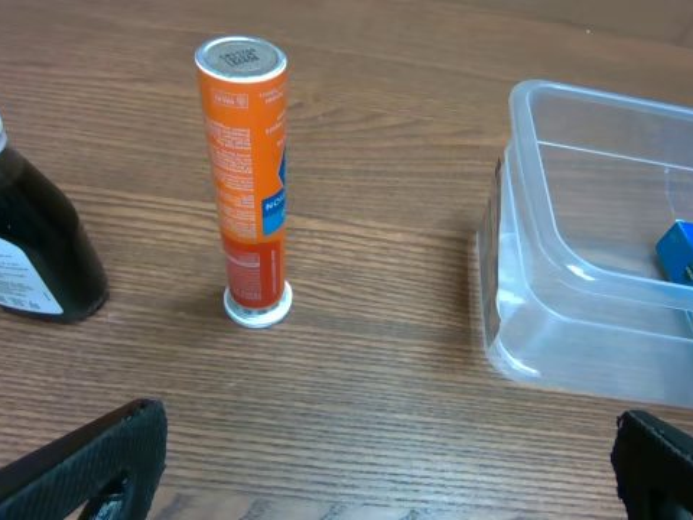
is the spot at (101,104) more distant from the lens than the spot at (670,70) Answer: no
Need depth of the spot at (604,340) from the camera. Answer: approximately 18.2 centimeters
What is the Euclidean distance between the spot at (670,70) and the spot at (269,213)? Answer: approximately 53.0 centimeters
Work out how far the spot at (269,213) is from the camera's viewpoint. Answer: approximately 18.7 centimeters
